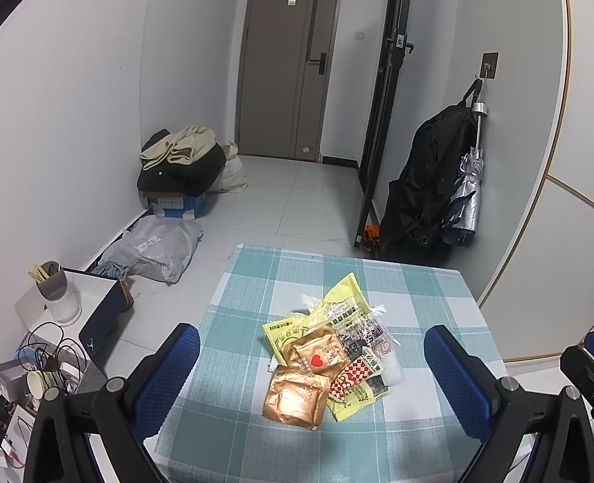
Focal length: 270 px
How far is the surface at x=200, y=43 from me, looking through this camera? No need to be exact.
139 centimetres

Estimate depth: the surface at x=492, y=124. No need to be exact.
44 centimetres

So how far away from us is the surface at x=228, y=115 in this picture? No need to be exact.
231 centimetres

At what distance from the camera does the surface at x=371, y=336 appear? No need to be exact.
28 centimetres

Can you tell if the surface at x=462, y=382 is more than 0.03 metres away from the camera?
yes

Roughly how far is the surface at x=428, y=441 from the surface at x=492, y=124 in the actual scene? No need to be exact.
62 centimetres

